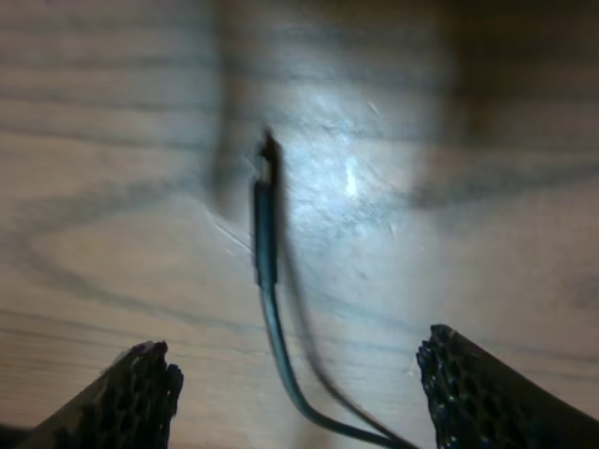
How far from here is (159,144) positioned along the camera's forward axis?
10.4 centimetres

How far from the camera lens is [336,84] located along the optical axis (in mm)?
90

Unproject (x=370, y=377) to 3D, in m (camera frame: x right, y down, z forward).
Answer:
(0.028, 0.060, 0.161)

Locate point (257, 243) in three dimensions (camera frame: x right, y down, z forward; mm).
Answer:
(-11, 5, 108)

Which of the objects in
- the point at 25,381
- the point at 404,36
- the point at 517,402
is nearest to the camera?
the point at 517,402

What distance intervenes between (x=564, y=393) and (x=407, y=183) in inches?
4.45

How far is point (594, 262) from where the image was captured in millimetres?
114

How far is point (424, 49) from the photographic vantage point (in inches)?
3.31

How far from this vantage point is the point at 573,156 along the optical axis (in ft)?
0.313

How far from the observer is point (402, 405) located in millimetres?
172

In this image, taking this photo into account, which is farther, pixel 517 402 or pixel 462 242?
pixel 462 242

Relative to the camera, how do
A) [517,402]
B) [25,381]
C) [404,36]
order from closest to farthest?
[517,402]
[404,36]
[25,381]

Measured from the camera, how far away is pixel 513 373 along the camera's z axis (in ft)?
0.230

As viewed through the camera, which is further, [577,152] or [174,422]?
[174,422]

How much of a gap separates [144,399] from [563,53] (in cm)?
11.2

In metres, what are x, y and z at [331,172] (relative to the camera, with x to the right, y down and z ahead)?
(0.008, -0.013, 0.105)

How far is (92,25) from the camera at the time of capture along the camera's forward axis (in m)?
0.087

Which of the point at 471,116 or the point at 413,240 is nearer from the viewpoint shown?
the point at 471,116

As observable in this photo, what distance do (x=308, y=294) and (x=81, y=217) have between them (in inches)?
3.01

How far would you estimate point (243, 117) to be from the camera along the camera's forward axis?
97 millimetres

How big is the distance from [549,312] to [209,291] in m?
0.109

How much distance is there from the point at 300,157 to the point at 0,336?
0.166m
